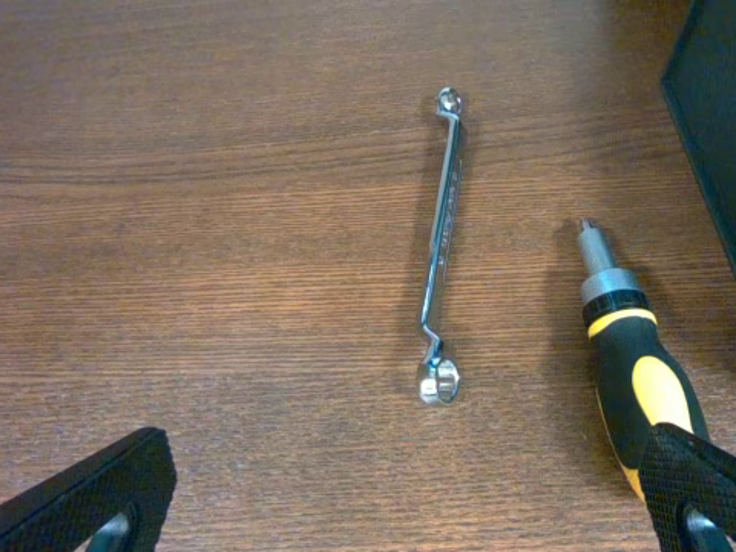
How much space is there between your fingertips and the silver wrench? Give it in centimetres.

9.9 cm

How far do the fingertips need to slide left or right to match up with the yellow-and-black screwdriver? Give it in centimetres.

right by 7.6 cm

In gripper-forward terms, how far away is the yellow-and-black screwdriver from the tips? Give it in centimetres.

5.5 cm

